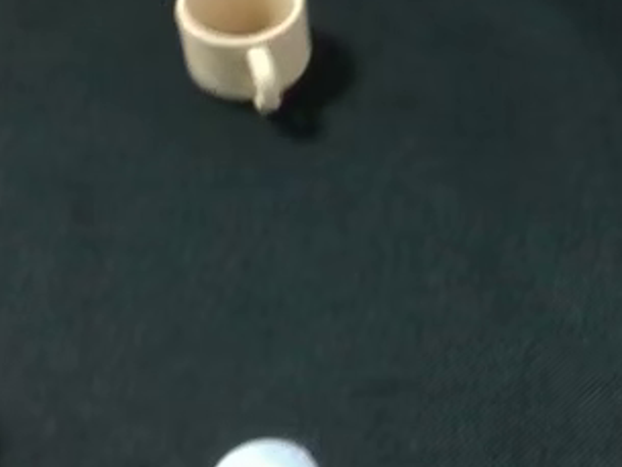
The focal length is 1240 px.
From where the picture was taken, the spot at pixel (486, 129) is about 53.1 cm away.
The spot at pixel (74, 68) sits 56.8 cm from the camera.
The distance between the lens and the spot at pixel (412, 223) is 50.1 cm.
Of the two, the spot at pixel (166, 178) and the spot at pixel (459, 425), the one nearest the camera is the spot at pixel (459, 425).
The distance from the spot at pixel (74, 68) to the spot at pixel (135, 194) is 8.4 cm.
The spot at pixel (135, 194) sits 51.9 cm from the camera.
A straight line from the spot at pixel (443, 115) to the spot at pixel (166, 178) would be 12.2 cm long.
